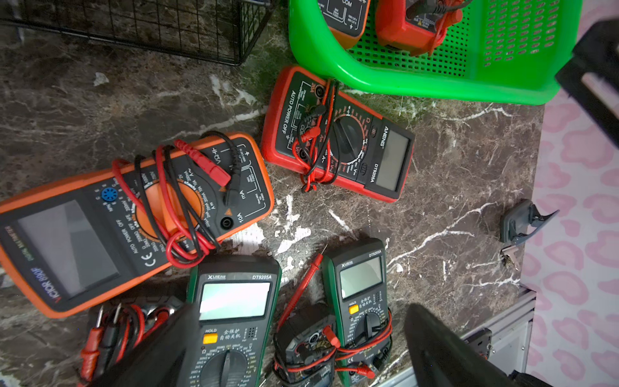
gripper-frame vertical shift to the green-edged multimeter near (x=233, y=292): 3.3 inches down
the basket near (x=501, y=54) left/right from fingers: 11.1 inches to the right
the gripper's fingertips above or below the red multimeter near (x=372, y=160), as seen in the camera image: below
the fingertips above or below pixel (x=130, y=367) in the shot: above
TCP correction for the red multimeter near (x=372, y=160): 3.1 inches to the right, 0.3 inches up
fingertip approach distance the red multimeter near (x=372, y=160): 6.7 inches
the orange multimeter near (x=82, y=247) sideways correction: 5.7 inches to the left
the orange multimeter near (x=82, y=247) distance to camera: 5.7 inches
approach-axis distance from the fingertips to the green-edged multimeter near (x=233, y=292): 3.2 inches
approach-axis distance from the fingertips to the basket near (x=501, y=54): 11.6 inches
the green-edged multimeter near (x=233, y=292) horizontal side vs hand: left
